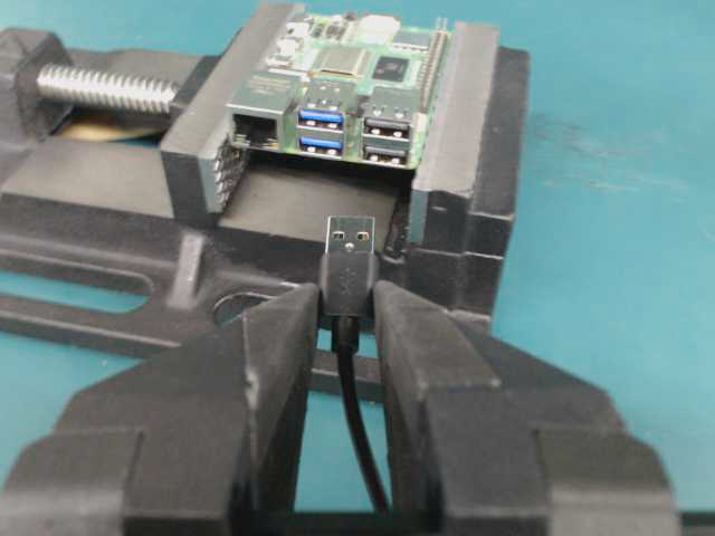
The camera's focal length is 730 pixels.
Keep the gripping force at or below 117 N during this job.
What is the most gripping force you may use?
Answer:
117 N
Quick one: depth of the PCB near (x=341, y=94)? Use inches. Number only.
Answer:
8.0
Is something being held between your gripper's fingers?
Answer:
Yes, your fingers are holding something.
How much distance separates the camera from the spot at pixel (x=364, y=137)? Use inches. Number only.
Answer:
7.8
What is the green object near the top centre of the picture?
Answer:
A circuit board
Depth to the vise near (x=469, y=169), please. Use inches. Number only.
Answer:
8.1
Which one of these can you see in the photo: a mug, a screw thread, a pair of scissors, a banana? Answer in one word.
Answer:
Screw
